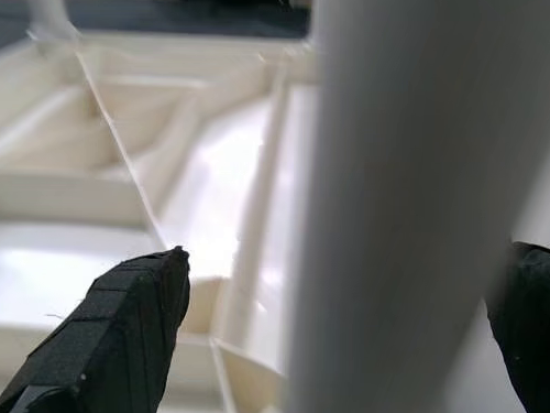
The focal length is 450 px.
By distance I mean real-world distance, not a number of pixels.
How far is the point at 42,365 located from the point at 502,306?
83 millimetres

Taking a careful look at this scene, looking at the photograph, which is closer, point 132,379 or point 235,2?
point 132,379

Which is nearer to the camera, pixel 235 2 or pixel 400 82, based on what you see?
pixel 400 82

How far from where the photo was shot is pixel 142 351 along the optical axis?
7.8 centimetres

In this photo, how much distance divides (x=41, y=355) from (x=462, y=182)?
0.067m

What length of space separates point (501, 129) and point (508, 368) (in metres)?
0.054

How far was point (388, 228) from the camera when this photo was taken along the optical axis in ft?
0.239

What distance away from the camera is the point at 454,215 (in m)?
0.072

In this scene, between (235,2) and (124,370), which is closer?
(124,370)

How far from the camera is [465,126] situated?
0.063 meters

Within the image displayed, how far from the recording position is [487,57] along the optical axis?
0.057 m

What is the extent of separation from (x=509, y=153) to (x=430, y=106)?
2.2 centimetres

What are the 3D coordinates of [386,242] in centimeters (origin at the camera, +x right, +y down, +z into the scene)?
(1.9, 0.6, 7.4)

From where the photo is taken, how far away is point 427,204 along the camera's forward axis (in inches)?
2.74

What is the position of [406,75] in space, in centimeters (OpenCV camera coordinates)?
(1.8, -1.8, 6.1)

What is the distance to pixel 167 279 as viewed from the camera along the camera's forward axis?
0.303 ft

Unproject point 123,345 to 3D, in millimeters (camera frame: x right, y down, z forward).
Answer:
(-24, 22, 70)

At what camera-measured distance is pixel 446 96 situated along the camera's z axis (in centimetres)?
6.1

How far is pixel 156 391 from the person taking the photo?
0.279 feet

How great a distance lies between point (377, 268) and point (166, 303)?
4.4 centimetres
